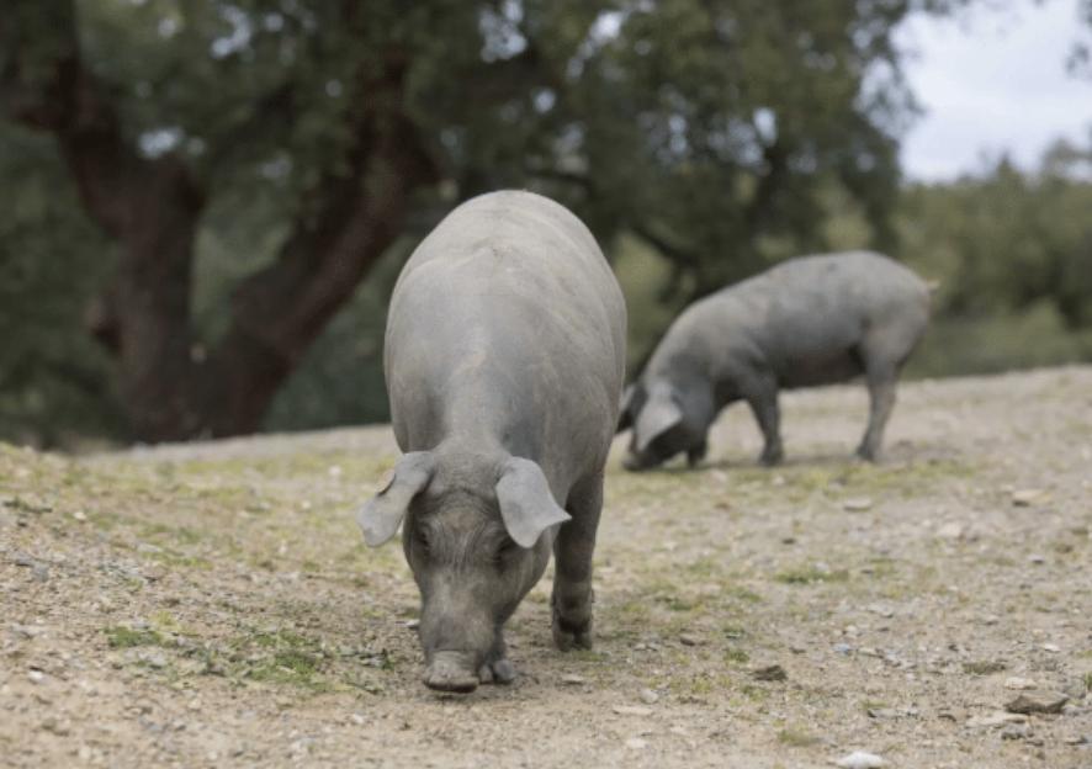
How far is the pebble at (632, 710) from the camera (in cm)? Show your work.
Edge pixels: (612, 710), (652, 711)
True size ≈ 14.3 cm
Size in the image = √((652 − 612)² + (711 − 710)²) = 40 px
Focal length ≈ 1560 px
Distance = focal length × true size ÷ size in the image = 1560 × 14.3 ÷ 40 = 557.7 cm
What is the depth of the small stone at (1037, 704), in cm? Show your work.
Edge pixels: (1004, 704), (1069, 701)
True size ≈ 24.1 cm
Size in the image = √((1069 − 1004)² + (704 − 701)²) = 65 px
Distance = focal length × true size ÷ size in the image = 1560 × 24.1 ÷ 65 = 578.4 cm
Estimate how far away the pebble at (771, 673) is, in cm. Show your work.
Edge pixels: (751, 673), (787, 672)
True size ≈ 14.5 cm
Size in the image = √((787 − 751)² + (673 − 672)²) = 36 px
Distance = focal length × true size ÷ size in the image = 1560 × 14.5 ÷ 36 = 628.3 cm
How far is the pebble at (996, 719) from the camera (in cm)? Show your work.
Edge pixels: (965, 725), (1022, 714)
True size ≈ 21.2 cm
Size in the image = √((1022 − 965)² + (725 − 714)²) = 58 px
Distance = focal length × true size ÷ size in the image = 1560 × 21.2 ÷ 58 = 570.2 cm
